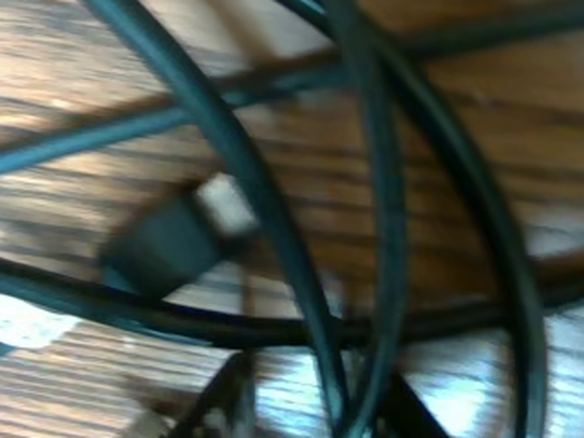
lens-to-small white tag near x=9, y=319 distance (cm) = 9.1
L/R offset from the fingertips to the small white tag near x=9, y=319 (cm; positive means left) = 4.7
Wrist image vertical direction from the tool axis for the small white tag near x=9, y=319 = up
